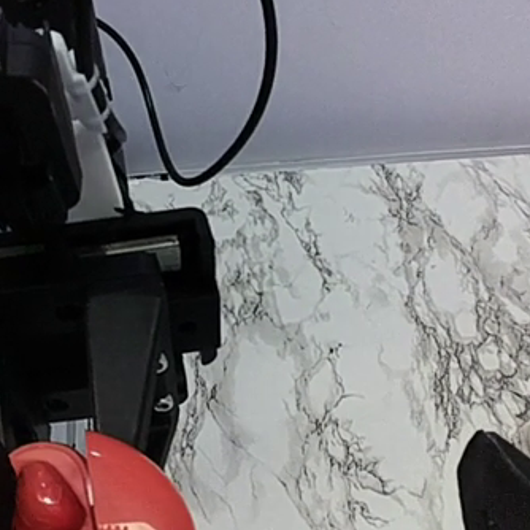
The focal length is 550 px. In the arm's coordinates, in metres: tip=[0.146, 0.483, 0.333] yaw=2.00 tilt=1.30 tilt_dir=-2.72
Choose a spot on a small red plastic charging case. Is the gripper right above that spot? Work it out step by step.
Small red plastic charging case: at (100, 519)
Where the gripper would land: below the image
Gap right in the image ≈ -0.024 m
Gap up in the image ≈ -0.011 m, after correcting for the viewing angle (in raw pixels, the point is above the landing spot)
Image right, in the arm's axes = (cos(yaw), sin(yaw)) = (cos(2.00), sin(2.00)) = (-0.416, 0.909)
Image up, in the arm's axes = (-sin(yaw), cos(yaw)) = (-0.909, -0.416)
Move = gap right · image right + gap up · image up = -0.024 · (-0.416, 0.909) + (-0.011) · (-0.909, -0.416) = (0.020, -0.017) m
New position = tip + move = (0.146, 0.483) + (0.020, -0.017) = (0.166, 0.466) m
Distance to move = √(0.020² + (-0.017)²) = 0.026 m
Lined up (within 0.02 m)? 0.026 ≥ 0.02, so no
